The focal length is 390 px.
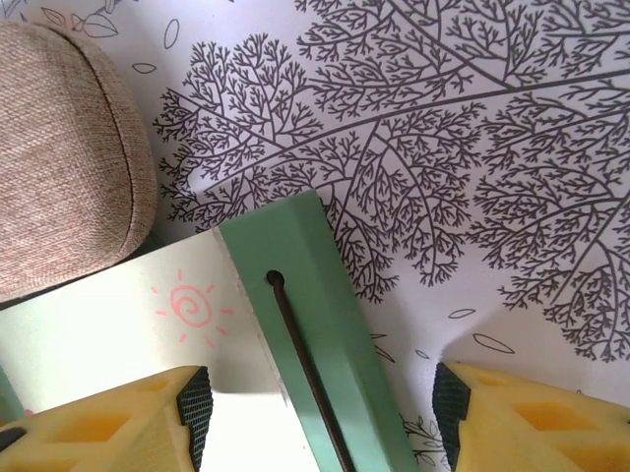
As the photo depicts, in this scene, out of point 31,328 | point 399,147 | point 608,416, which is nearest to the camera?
point 608,416

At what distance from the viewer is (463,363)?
89mm

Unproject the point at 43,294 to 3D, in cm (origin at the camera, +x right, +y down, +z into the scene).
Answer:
(-8.2, 1.8, 11.3)

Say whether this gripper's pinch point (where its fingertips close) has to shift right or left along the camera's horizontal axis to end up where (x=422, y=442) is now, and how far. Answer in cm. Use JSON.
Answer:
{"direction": "right", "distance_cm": 2.6}

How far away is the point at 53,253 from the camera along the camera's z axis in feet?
0.279

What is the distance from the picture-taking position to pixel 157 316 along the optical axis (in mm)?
99

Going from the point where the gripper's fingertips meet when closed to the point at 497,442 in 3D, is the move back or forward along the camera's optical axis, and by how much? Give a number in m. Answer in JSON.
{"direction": "back", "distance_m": 0.030}

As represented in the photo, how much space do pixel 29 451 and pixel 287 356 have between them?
4.7 centimetres

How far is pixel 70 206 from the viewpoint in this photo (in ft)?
0.270

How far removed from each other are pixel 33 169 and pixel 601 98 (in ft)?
0.372

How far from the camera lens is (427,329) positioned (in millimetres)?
92

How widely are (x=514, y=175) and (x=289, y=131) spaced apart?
2.00 inches

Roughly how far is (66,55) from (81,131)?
18mm

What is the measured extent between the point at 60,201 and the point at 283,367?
6.1 centimetres

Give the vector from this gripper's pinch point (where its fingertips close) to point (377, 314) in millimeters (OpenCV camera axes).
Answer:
(14, -16, 2)

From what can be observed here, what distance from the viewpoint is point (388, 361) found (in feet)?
0.317

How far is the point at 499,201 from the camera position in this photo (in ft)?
0.263

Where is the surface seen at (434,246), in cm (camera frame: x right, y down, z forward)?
(2.6, 0.2, 8.7)

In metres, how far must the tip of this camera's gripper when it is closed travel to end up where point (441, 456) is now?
0.037

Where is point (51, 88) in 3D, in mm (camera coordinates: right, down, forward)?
(-56, -31, 80)

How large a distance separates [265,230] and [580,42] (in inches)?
2.73

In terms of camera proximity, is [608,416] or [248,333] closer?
[608,416]

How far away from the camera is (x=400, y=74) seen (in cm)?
8.1

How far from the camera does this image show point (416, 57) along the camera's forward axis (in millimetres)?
80

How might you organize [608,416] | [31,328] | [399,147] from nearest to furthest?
[608,416]
[399,147]
[31,328]

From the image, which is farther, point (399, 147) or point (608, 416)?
point (399, 147)
